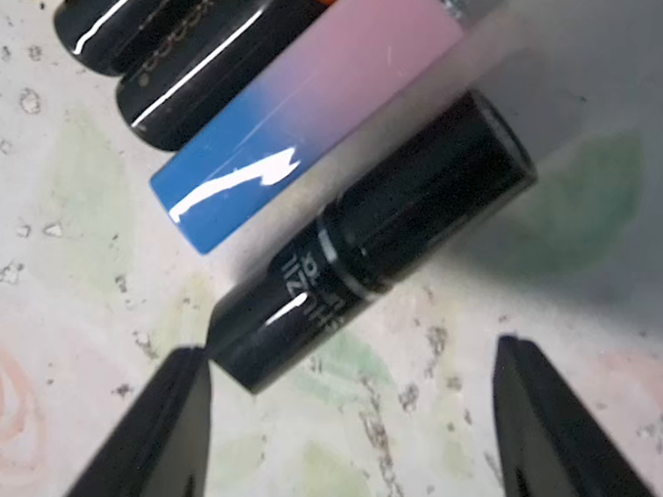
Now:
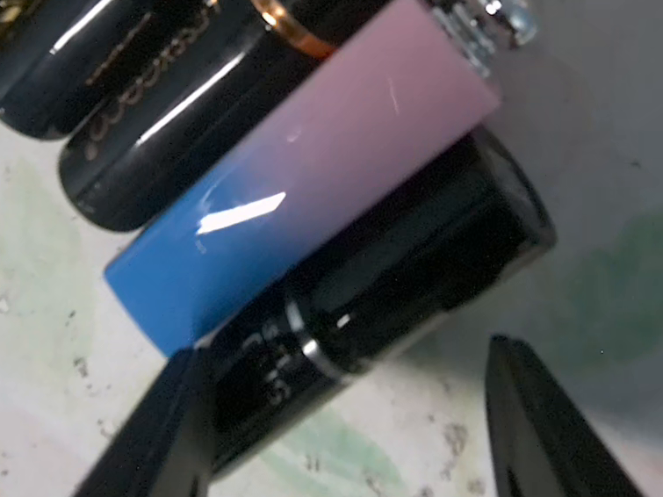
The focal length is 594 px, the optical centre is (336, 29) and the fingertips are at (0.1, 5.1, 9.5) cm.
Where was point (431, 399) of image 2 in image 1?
[417, 305]
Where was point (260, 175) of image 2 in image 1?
[279, 96]
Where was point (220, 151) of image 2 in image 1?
[250, 76]
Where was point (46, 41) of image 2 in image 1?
out of view
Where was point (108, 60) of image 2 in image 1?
[158, 8]
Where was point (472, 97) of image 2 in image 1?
[447, 33]
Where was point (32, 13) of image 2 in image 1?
out of view
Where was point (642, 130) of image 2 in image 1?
[587, 70]
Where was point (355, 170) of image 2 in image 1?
[354, 92]
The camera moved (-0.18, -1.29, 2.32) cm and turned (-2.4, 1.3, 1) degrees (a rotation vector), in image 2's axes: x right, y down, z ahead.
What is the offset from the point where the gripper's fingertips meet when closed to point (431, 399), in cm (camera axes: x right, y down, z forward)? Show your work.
Same point in image 1: (417, 305)
Lens distortion: small
Corrected for the turn = (417, 305) rotated by (2.4, -1.3, -1) degrees = (406, 273)
Parallax in y = 273 - 399 = -126 px
Pixels from centre = 273 - 29 = 244 px
Depth = (focal length × move down - pixels from centre × move ahead) / parallax = (594 × (-1.29) - 244 × 2.32) / (-126) = (-766.26 - 566.08) / (-126) = -1332.34 / (-126) = 10.6 cm
Right of the camera ≈ 1.7 cm
Down from the camera ≈ 6.2 cm
From the fingertips = (right, down, depth) - fingertips = (1.7, 6.2, 10.6) - (0.1, 5.1, 9.5) = (1.6, 1.1, 1.1) cm
Between the fingers? maybe
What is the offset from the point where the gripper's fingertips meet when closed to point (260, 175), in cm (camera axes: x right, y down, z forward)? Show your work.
Same point in image 1: (279, 96)
Lens distortion: small
Corrected for the turn = (279, 96) rotated by (2.4, -1.3, -1) degrees = (267, 72)
Parallax in y = 72 - 175 = -103 px
Pixels from centre = 72 - 29 = 43 px
Depth = (focal length × move down - pixels from centre × move ahead) / parallax = (594 × (-1.29) - 43 × 2.32) / (-103) = (-766.26 - 99.76) / (-103) = -866.02 / (-103) = 8.4 cm
Right of the camera ≈ -1.1 cm
Down from the camera ≈ 1.9 cm
From the fingertips = (right, down, depth) - fingertips = (-1.1, 1.9, 8.4) - (0.1, 5.1, 9.5) = (-1.2, -3.2, -1.1) cm
Between the fingers? no
